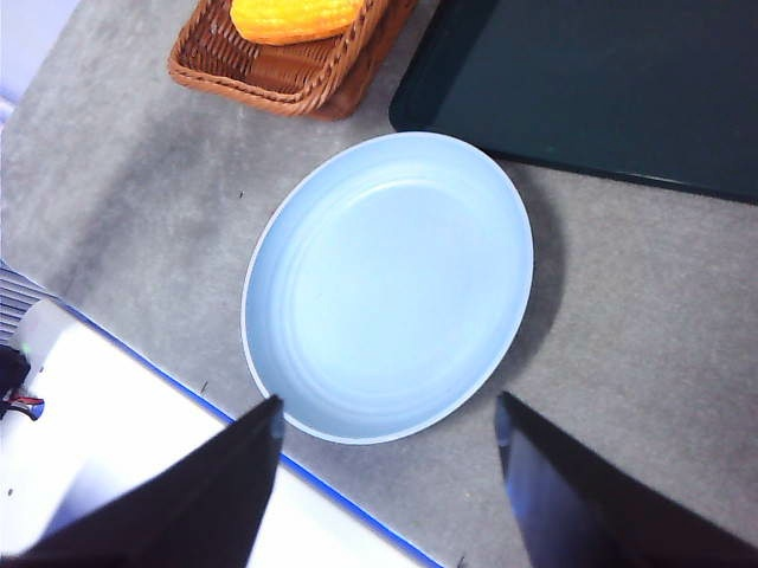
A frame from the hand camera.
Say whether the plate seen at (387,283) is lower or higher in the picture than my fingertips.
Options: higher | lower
higher

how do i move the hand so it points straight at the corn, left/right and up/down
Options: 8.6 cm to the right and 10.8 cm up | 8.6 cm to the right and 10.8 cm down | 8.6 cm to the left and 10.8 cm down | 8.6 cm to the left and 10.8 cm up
8.6 cm to the left and 10.8 cm up

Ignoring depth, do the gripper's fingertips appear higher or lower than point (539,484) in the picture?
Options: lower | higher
higher

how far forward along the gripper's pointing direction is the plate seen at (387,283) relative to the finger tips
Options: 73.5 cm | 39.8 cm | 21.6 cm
21.6 cm

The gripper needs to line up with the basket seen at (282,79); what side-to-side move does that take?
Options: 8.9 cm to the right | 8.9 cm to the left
8.9 cm to the left

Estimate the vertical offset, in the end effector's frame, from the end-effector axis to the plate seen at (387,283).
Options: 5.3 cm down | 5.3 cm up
5.3 cm down

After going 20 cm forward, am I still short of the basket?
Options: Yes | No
Yes

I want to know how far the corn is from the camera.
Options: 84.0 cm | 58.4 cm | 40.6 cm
40.6 cm

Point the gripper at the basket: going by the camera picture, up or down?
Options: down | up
up

